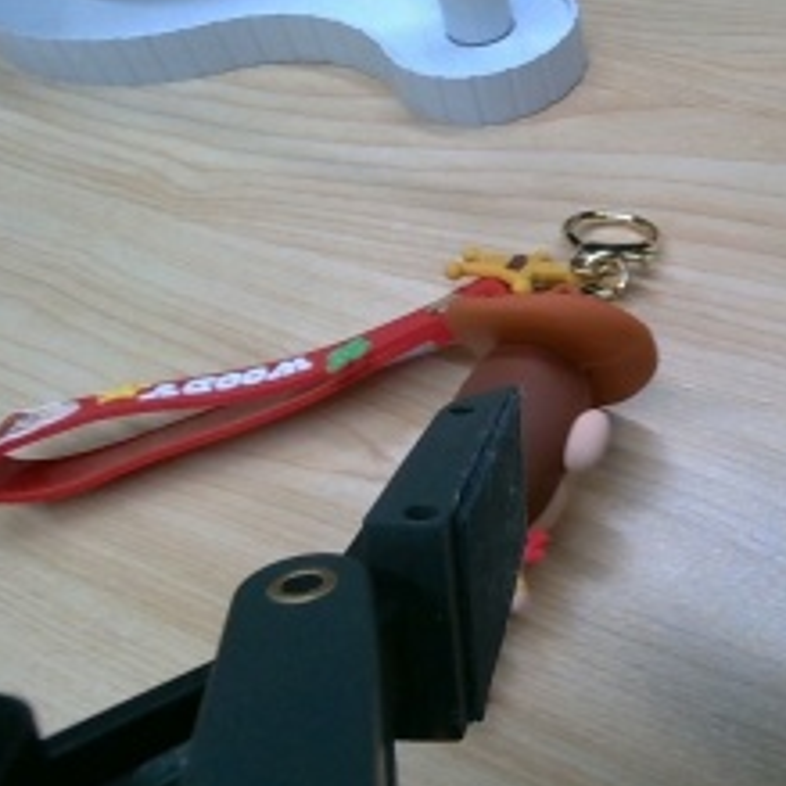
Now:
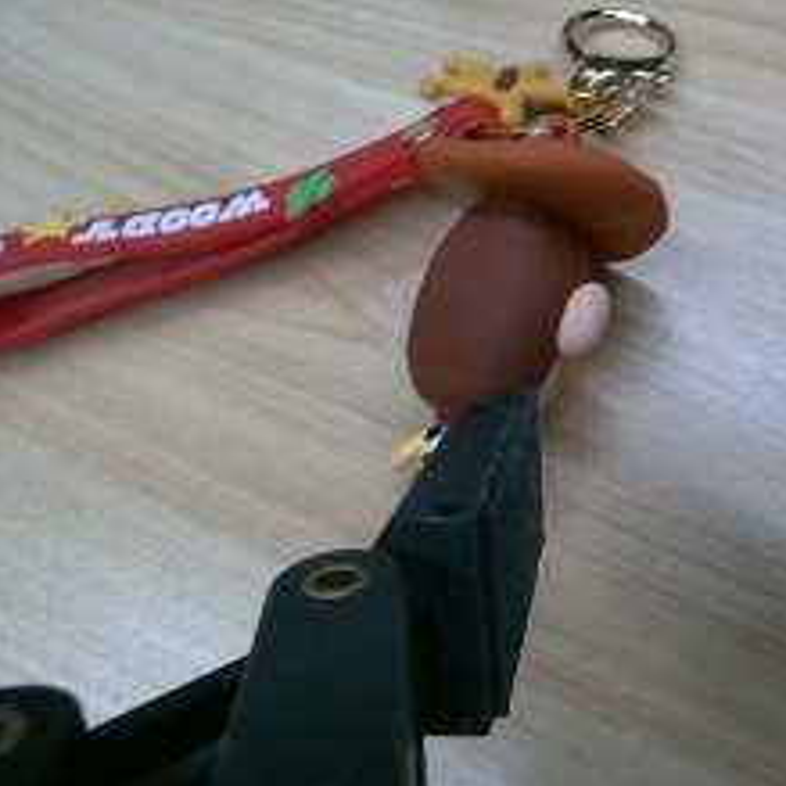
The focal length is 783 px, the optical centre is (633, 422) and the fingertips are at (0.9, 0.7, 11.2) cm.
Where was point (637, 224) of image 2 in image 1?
[632, 360]
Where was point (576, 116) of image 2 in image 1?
[576, 286]
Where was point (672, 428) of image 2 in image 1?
[674, 546]
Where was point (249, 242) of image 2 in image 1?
[292, 397]
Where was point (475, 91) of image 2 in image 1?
[491, 271]
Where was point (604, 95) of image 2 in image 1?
[599, 271]
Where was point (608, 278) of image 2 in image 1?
[607, 412]
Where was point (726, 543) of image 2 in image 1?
[730, 648]
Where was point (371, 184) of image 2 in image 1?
[401, 345]
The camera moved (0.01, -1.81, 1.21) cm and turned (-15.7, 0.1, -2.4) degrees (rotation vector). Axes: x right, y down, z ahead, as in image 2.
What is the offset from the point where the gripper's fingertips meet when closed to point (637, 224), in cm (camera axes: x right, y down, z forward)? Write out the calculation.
Match in image 1: (632, 360)
Lens distortion: small
With the camera's turn undone = (632, 360) rotated by (15.7, -0.1, 2.4) degrees = (638, 134)
Parallax in y = 134 - 224 = -90 px
Pixels from centre = 134 - 422 = -288 px
Depth = (focal length · move down - pixels from centre · move ahead) / parallax = (783 · (-1.81) - (-288) · 1.21) / (-90) = (-1417.23 - (-348.48)) / (-90) = -1068.75 / (-90) = 11.9 cm
Right of the camera = (x - centre x) · depth / focal length = (637 - 633) · 11.9 / 783 = 0.1 cm
Down from the camera = (y - centre y) · depth / focal length = (224 - 422) · 11.9 / 783 = -3.0 cm
Offset = (right, down, depth) - fingertips = (0.1, -3.0, 11.9) - (0.9, 0.7, 11.2) = (-0.8, -3.7, 0.7) cm
Between the fingers? no
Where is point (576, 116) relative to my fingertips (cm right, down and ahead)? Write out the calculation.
Match in image 1: (576, 286)
Lens distortion: small
With the camera's turn undone = (576, 286) rotated by (15.7, -0.1, 2.4) degrees = (580, 45)
Parallax in y = 45 - 116 = -71 px
Pixels from centre = 45 - 422 = -377 px
Depth = (focal length · move down - pixels from centre · move ahead) / parallax = (783 · (-1.81) - (-377) · 1.21) / (-71) = (-1417.23 - (-456.17)) / (-71) = -961.06 / (-71) = 13.5 cm
Right of the camera = (x - centre x) · depth / focal length = (576 - 633) · 13.5 / 783 = -1.0 cm
Down from the camera = (y - centre y) · depth / focal length = (116 - 422) · 13.5 / 783 = -5.3 cm
Offset = (right, down, depth) - fingertips = (-1.0, -5.3, 13.5) - (0.9, 0.7, 11.2) = (-1.9, -6.0, 2.3) cm
Between the fingers? no
